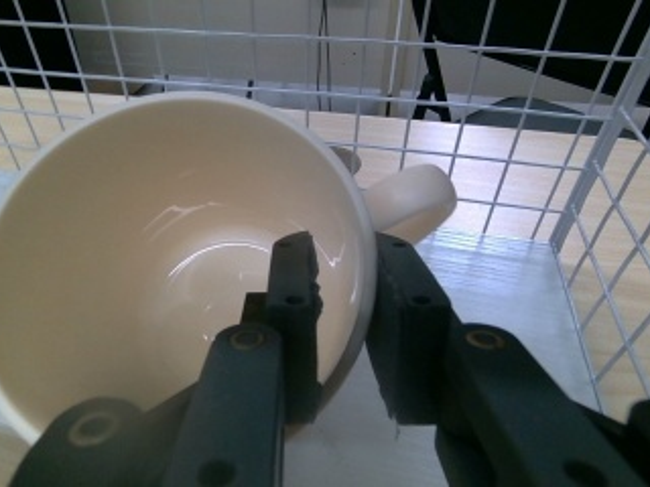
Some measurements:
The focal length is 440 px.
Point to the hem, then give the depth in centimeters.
I don't see any hem in this image.

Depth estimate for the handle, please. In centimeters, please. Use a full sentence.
From the lens, the handle is about 18.3 centimetres away.

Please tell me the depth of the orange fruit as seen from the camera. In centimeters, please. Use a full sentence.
I'd need a view that shows the orange fruit, and this one doesn't.

